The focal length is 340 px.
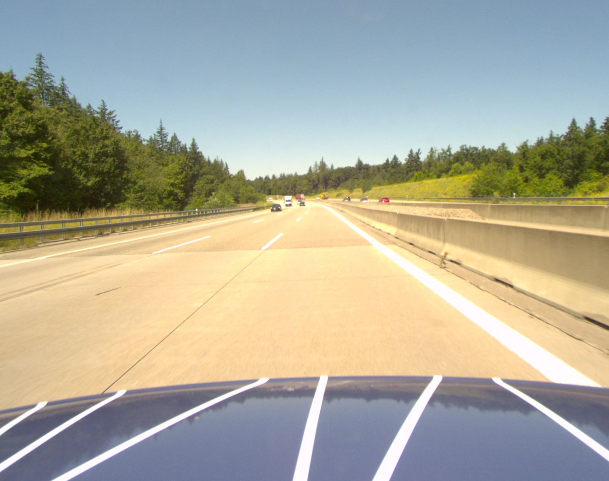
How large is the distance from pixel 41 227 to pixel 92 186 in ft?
54.9

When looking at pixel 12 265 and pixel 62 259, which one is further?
pixel 62 259

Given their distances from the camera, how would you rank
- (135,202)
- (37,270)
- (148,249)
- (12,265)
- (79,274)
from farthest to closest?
1. (135,202)
2. (148,249)
3. (12,265)
4. (37,270)
5. (79,274)

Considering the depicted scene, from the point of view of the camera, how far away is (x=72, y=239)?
1977cm

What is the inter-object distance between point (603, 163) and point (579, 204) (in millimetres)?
55392

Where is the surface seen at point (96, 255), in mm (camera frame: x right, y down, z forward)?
(-7691, 504, 13243)

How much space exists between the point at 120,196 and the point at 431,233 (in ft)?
113

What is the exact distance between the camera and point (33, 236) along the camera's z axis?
1662 centimetres

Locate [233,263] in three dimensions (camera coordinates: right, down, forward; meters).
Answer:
(-2.01, 0.63, 10.05)

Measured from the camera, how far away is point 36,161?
23.1 m

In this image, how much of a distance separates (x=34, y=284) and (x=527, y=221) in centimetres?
1462

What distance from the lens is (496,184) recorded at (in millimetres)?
58924

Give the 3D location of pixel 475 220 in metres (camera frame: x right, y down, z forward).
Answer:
(7.84, -0.91, 14.83)

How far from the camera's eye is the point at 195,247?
1426 cm

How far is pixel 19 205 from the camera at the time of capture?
2316 cm

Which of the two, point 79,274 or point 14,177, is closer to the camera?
point 79,274

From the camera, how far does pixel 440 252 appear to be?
8.75 m

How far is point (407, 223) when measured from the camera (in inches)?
467

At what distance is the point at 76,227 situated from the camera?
2088 cm

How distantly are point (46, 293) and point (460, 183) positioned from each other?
77804 millimetres

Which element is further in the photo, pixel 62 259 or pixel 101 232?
pixel 101 232

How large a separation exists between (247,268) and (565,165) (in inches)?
3614

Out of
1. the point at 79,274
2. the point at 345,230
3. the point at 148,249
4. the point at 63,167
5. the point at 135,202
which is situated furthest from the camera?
the point at 135,202
